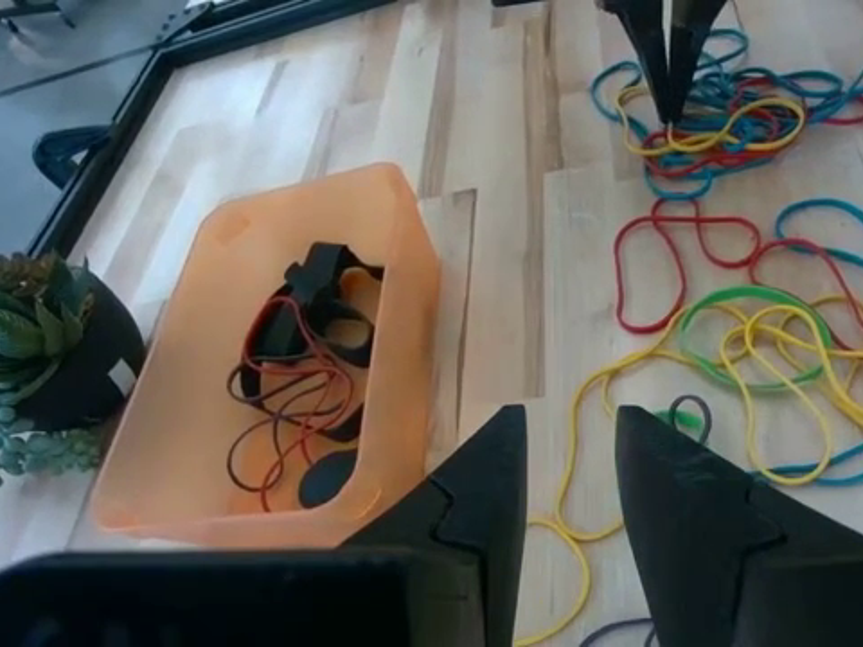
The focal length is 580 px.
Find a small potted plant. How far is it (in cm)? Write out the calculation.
Position in the image: (40, 340)
Edges: (42, 257), (42, 469)
Apparent size = 469 - 257 = 212 px
Physical size ≈ 11.7 cm
Distance from the camera = focal length * physical size / apparent size = 580 * 11.7 / 212 = 32.0 cm
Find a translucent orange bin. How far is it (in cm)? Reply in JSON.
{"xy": [168, 496], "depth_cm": 27.1}
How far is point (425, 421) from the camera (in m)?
0.29
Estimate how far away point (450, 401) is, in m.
0.30
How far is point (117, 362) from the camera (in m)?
0.34
